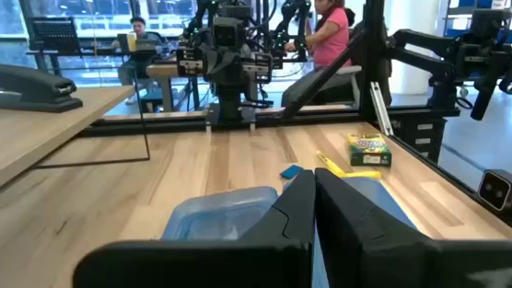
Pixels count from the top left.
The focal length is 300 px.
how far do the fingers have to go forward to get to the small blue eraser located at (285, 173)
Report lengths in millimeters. 370 mm
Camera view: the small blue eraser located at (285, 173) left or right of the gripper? left
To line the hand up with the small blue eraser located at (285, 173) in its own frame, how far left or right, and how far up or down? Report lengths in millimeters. 11 mm to the left; 195 mm down
